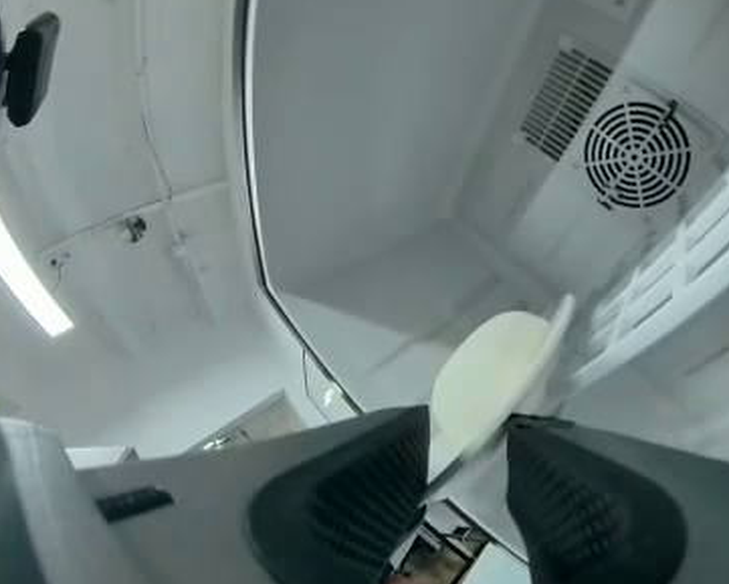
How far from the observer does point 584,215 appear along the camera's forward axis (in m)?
0.211

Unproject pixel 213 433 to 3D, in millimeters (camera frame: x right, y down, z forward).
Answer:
(-1430, 1273, 2756)

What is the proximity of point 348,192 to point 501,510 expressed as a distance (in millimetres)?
258

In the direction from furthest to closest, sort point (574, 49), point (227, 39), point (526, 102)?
point (227, 39) → point (526, 102) → point (574, 49)

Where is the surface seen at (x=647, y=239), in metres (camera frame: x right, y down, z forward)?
(0.217, -0.039, 0.169)

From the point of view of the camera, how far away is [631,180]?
0.160m

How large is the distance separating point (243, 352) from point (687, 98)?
3.488 m

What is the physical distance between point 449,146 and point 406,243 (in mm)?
106

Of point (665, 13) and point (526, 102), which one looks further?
point (526, 102)

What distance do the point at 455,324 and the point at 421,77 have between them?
0.661 feet

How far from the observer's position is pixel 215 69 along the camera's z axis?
5.244 feet

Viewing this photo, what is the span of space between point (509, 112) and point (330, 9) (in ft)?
0.618

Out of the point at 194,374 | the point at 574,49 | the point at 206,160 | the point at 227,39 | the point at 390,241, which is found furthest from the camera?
the point at 194,374

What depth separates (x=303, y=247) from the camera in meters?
0.249

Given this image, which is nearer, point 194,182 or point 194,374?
point 194,182

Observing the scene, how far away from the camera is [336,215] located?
240 mm

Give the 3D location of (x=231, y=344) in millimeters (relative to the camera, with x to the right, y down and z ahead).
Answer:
(-1375, 538, 3226)

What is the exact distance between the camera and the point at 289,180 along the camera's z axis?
0.197 metres

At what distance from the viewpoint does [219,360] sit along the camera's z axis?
3117 mm

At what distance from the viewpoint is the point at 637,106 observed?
0.134 meters

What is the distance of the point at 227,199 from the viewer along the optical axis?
2359 mm

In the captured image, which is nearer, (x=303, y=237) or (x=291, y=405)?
(x=303, y=237)

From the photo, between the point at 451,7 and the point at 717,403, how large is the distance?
41.5 cm
